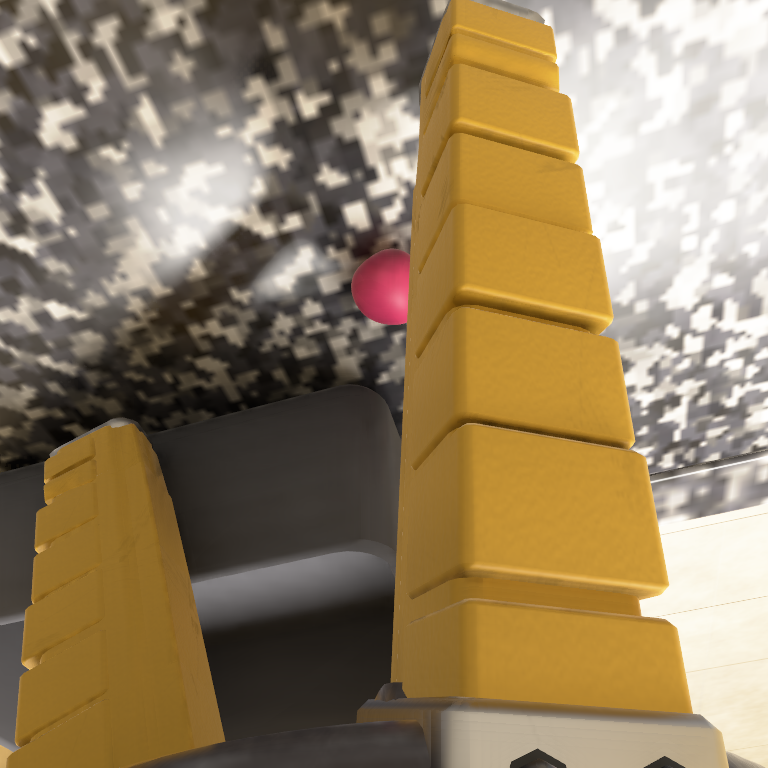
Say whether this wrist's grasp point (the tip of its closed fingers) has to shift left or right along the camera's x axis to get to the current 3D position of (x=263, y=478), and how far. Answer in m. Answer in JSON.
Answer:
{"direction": "left", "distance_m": 0.025}

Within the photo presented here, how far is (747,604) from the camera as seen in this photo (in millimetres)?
1995

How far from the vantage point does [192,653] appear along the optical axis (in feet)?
0.308

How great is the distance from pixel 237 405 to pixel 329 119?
84 millimetres

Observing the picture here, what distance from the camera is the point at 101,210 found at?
13.1cm

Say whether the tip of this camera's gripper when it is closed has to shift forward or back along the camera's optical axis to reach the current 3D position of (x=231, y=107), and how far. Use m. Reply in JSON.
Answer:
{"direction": "back", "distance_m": 0.022}

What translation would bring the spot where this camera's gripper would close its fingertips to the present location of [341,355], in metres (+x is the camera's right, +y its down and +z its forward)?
(-0.009, -0.005, 0.018)

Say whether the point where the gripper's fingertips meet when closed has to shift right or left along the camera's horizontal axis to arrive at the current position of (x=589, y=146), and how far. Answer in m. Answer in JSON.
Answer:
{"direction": "right", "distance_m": 0.048}

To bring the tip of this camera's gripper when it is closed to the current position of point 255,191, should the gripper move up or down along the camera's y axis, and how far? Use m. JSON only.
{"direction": "up", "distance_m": 0.041}

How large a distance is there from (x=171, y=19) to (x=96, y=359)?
0.087 m

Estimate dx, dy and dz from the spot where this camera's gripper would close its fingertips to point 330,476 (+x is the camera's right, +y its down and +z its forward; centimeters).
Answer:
(-0.9, 2.3, -1.2)

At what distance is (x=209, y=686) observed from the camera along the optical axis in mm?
94

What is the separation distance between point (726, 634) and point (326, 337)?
2.518m

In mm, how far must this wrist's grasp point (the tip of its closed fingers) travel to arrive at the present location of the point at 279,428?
28

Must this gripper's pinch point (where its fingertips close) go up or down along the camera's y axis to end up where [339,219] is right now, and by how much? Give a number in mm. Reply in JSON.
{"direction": "up", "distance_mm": 36}

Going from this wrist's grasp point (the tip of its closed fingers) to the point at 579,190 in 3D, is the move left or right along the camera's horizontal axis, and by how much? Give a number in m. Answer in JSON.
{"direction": "right", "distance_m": 0.026}

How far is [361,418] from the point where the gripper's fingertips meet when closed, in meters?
0.012

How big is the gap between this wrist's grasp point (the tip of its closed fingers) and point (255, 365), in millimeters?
38

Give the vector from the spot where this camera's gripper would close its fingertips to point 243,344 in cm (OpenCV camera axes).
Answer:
(-3.5, -0.8, 1.4)

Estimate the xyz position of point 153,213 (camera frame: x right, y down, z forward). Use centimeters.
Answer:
(-5.3, -3.9, 13.2)
